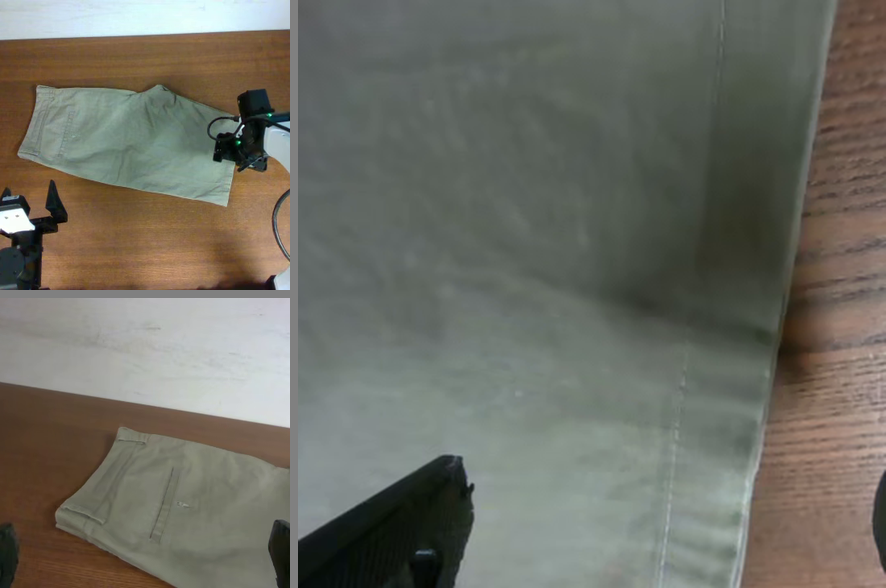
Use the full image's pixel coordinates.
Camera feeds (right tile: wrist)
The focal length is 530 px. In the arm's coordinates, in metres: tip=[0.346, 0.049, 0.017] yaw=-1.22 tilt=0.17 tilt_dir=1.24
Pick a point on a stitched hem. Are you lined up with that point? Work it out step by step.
Stitched hem: at (693, 327)
Going straight down, the gripper lands at: (689, 400)
Gap right in the image ≈ 0.000 m
Gap up in the image ≈ 0.018 m
Image right, in the arm's axes = (cos(yaw), sin(yaw)) = (cos(-1.22), sin(-1.22)) = (0.344, -0.939)
Image up, in the arm's axes = (-sin(yaw), cos(yaw)) = (0.939, 0.344)
Move = gap right · image right + gap up · image up = 0.000 · (0.344, -0.939) + 0.018 · (0.939, 0.344) = (0.017, 0.006) m
Goal = tip + move = (0.346, 0.049) + (0.017, 0.006) = (0.363, 0.055) m
Distance to move = √(0.017² + 0.006²) = 0.018 m
Lined up (within 0.02 m)? 0.018 < 0.02, so yes
